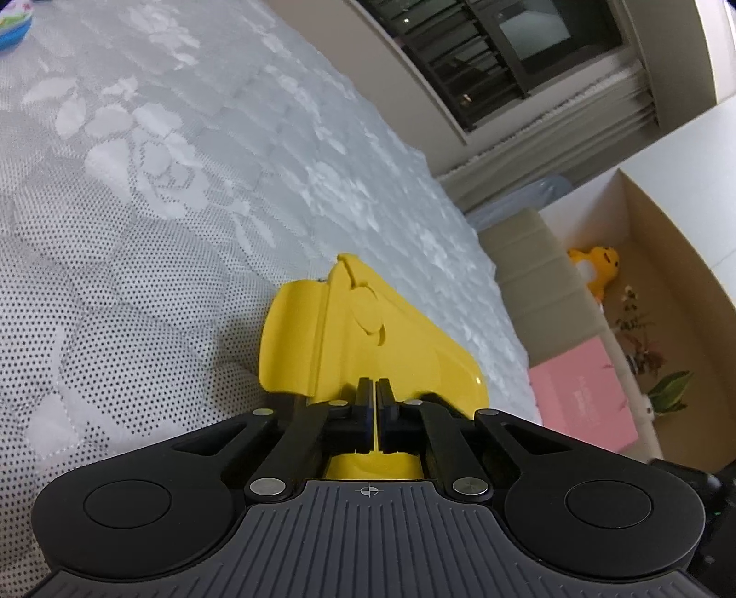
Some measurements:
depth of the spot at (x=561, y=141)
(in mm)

1857 millimeters

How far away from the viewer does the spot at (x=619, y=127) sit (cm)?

171.9 centimeters

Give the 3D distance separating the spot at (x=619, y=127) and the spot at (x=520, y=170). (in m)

0.906 meters

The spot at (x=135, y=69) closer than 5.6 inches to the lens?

no

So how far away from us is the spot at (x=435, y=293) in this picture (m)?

0.560 meters

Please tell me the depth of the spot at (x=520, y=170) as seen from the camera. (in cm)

203.0 centimeters

